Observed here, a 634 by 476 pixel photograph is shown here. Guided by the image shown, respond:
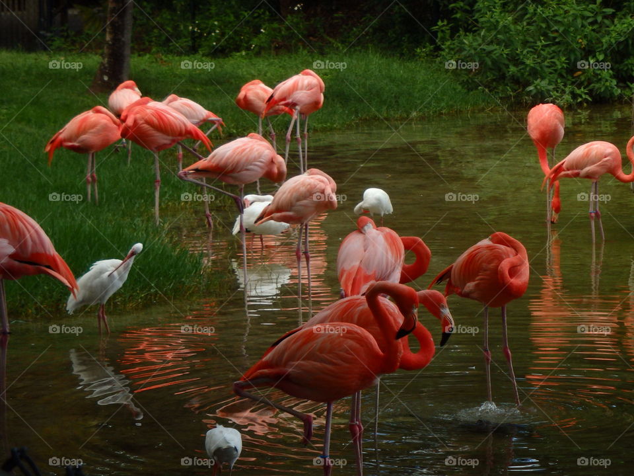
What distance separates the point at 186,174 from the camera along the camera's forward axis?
14.4 m

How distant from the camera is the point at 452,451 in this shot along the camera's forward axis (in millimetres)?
7516

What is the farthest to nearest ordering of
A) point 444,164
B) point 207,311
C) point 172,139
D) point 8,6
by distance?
point 8,6 > point 444,164 > point 172,139 > point 207,311

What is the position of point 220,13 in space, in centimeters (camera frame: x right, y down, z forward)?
(-260, -606, 5016)

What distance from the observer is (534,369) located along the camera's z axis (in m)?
9.44

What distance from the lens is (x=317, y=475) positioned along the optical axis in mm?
7160

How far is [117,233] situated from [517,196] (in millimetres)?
6364

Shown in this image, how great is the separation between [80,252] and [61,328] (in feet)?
3.83

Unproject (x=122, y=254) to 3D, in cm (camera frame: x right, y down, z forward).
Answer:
(-131, 11, 1252)

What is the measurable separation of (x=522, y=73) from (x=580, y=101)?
2.13 m

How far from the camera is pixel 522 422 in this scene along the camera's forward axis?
26.7 feet

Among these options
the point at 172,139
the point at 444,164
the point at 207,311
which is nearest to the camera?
the point at 207,311

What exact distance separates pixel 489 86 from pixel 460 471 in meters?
27.9

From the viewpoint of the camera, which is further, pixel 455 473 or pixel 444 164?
pixel 444 164

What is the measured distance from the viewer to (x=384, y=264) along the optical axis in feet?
31.6

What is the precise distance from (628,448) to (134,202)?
10.5m

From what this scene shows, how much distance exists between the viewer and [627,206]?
57.6 feet

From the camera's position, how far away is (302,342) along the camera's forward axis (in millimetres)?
7285

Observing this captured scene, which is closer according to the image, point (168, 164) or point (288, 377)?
point (288, 377)

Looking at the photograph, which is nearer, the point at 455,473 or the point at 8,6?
the point at 455,473

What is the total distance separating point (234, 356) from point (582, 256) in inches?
194

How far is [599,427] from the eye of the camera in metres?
7.94

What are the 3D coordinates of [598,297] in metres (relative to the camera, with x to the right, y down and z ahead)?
(1.82, 0.39, 12.03)
